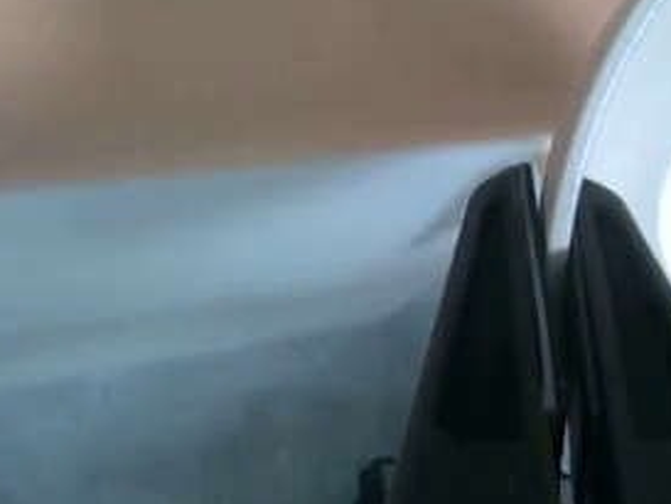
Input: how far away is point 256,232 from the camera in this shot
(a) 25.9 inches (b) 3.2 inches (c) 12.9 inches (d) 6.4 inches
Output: c
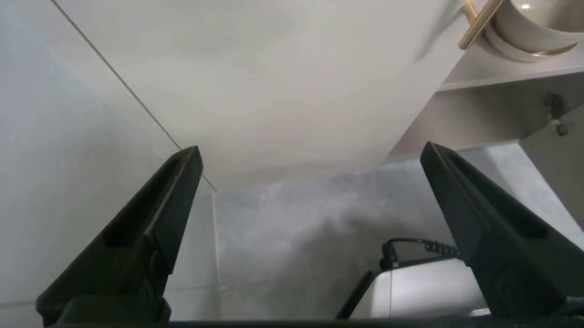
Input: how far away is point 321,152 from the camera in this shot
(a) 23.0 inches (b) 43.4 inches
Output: a
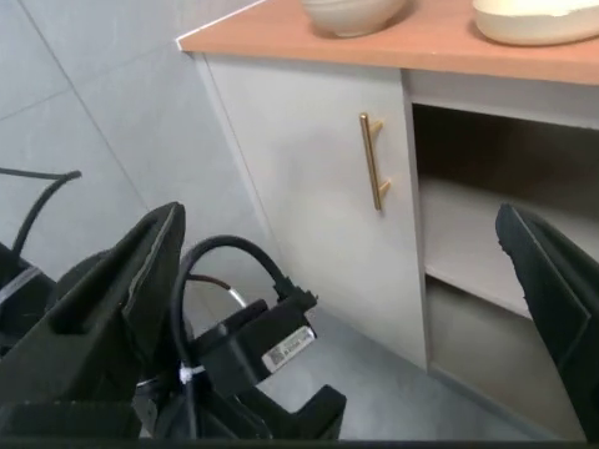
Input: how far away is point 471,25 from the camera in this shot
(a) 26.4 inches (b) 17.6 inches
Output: b
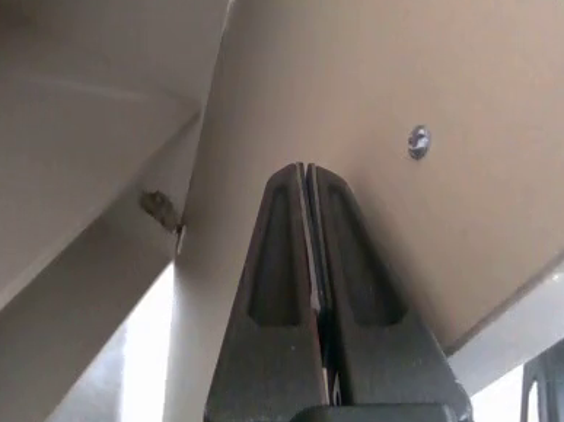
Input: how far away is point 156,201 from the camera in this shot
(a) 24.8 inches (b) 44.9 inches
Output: a
